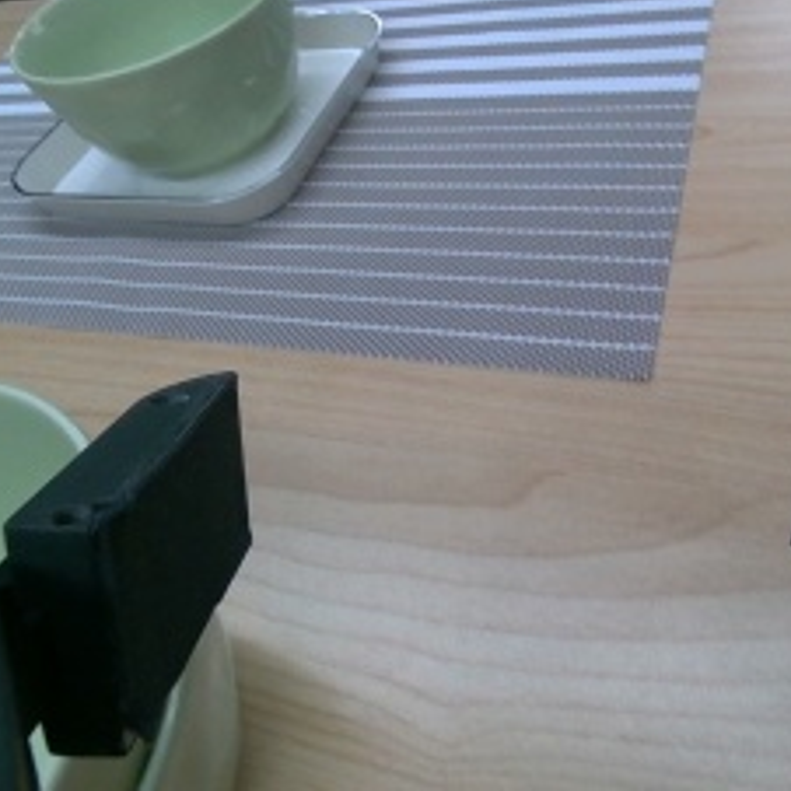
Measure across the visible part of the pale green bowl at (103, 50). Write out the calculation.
Real size ≈ 11.6 cm
Edge pixels: (12, 63), (295, 63)
Size in pixels = 295 - 12 = 283 px
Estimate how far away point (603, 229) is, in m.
0.270
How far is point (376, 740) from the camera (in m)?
0.179
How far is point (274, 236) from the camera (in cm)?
31.0
